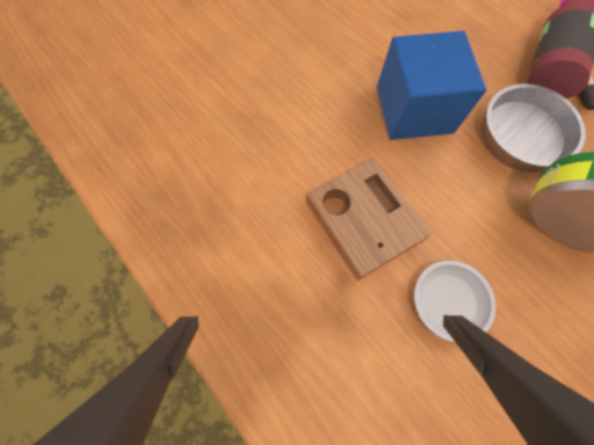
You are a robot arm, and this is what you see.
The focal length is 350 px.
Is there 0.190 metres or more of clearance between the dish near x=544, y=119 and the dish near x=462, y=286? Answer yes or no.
No

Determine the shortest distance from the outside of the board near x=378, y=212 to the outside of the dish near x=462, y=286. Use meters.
0.019 metres

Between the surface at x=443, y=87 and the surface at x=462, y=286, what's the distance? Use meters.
0.154 metres

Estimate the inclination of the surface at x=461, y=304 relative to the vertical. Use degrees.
90°

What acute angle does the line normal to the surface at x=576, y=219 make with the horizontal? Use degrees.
0°

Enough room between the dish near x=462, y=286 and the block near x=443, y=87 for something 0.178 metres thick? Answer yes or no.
No

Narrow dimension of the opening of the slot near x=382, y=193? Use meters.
0.013 metres

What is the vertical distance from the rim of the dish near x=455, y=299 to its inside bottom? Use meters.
0.010 metres

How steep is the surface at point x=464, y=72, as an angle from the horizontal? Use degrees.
0°

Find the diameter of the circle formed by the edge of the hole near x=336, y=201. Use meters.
0.023 metres

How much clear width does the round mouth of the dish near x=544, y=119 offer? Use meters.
0.076 metres

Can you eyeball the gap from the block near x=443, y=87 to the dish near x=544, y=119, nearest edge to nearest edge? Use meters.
0.020 metres

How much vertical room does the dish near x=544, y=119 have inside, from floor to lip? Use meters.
0.015 metres

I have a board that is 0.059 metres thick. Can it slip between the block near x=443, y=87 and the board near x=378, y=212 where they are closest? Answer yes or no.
No

